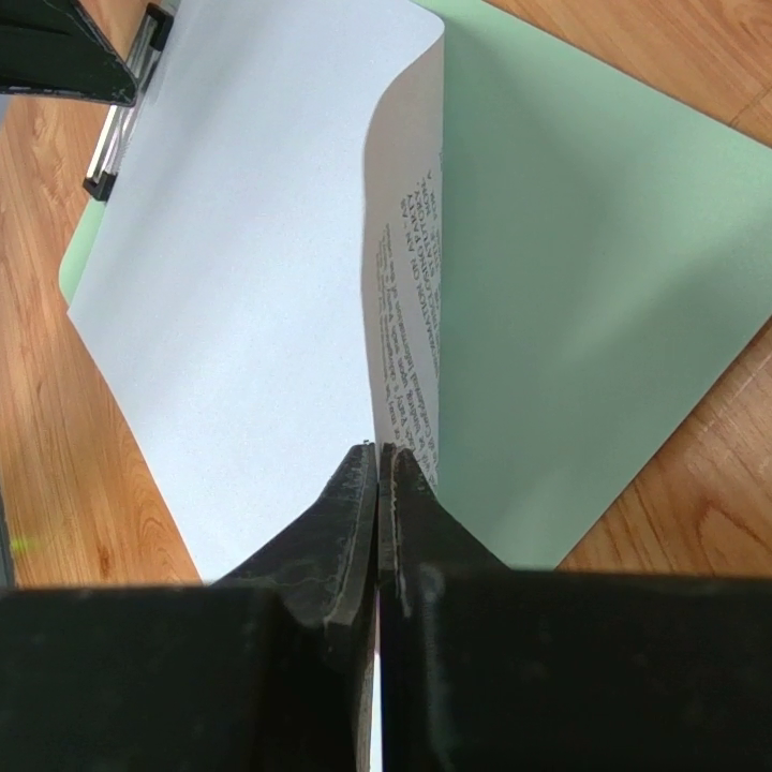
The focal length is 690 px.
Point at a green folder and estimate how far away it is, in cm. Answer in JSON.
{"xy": [640, 228], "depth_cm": 15.6}
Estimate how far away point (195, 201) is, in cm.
29.4
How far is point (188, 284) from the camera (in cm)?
29.5
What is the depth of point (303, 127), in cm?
24.5
